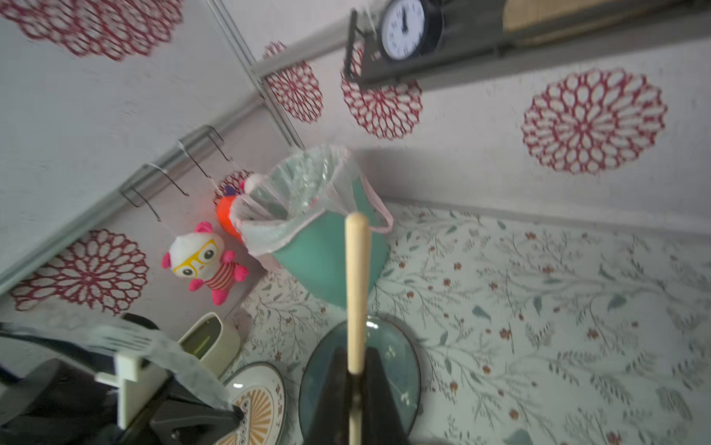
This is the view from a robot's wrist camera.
Q1. What depth would a depth sensor at the camera report for the spot at 335,382 (inches)? Say it as you would aloud.
A1. Three inches.

Q2. What's the distance to the spot at 193,348 from the camera position (inches)? Say it as you would aloud.
A2. Twenty-four inches.

Q3. I'm wondering how far the spot at 605,333 is from the spot at 477,171. [inches] Say it as you would aloud.
A3. Thirteen inches.

Q4. Between the spot at 158,53 and the spot at 605,333, which is further from where the shot was taken?
A4. The spot at 158,53.

